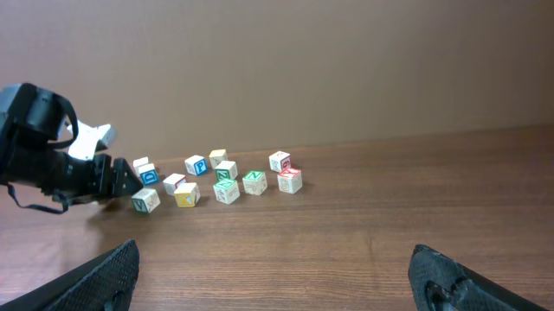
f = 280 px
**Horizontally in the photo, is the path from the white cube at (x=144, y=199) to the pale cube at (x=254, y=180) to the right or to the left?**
right

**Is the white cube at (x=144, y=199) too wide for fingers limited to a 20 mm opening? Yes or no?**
Yes

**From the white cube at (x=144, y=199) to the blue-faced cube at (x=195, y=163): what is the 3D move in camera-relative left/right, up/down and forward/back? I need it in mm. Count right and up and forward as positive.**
(+55, +56, +101)

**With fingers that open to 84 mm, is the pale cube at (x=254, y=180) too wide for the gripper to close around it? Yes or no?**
No

